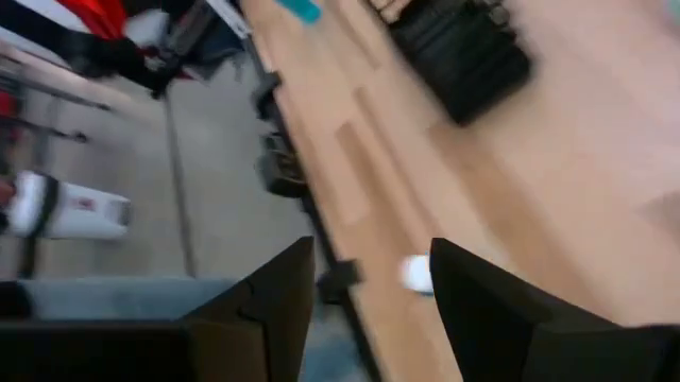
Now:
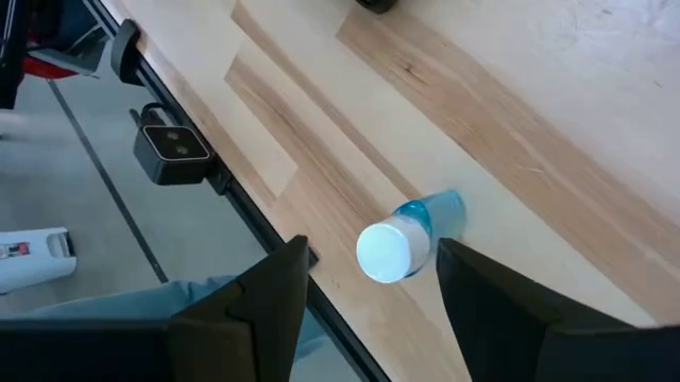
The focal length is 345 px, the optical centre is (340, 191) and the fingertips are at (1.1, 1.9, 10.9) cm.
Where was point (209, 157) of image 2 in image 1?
[303, 183]
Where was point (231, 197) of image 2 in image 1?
[313, 216]
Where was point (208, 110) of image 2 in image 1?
[314, 151]
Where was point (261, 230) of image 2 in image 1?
[327, 247]
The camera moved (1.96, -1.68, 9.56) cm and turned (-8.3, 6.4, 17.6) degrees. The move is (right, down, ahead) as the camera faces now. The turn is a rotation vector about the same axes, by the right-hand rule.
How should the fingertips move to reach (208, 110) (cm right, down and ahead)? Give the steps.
Match in image 1: (314, 151)
Lens distortion: small
Without the rotation = (314, 151) rotated by (8.3, -6.4, -17.6) degrees = (255, 115)
Shift in x = 255 - 208 = 47 px
Pixels from centre = 255 - 340 = -85 px
Depth = (focal length · move right - pixels from centre · move ahead) / shift = (345 · 1.96 - (-85) · 9.56) / 47 = (676.2 - (-812.6)) / 47 = 1488.8 / 47 = 31.7 cm
Right of the camera = (x - centre x) · depth / focal length = (208 - 340) · 31.7 / 345 = -12.1 cm
Down from the camera = (y - centre y) · depth / focal length = (110 - 191) · 31.7 / 345 = -7.4 cm
From the fingertips = (right, down, depth) - fingertips = (-12.1, -7.4, 31.7) - (1.1, 1.9, 10.9) = (-13.2, -9.3, 20.8) cm
Between the fingers? no
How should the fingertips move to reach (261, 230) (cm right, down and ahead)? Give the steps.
Match in image 1: (327, 247)
Lens distortion: small
Without the rotation = (327, 247) rotated by (8.3, -6.4, -17.6) degrees = (299, 205)
Shift in x = 299 - 261 = 38 px
Pixels from centre = 299 - 340 = -41 px
Depth = (focal length · move right - pixels from centre · move ahead) / shift = (345 · 1.96 - (-41) · 9.56) / 38 = (676.2 - (-391.96)) / 38 = 1068.16 / 38 = 28.1 cm
Right of the camera = (x - centre x) · depth / focal length = (261 - 340) · 28.1 / 345 = -6.4 cm
Down from the camera = (y - centre y) · depth / focal length = (230 - 191) · 28.1 / 345 = 3.2 cm
From the fingertips = (right, down, depth) - fingertips = (-6.4, 3.2, 28.1) - (1.1, 1.9, 10.9) = (-7.5, 1.3, 17.2) cm
Between the fingers? no
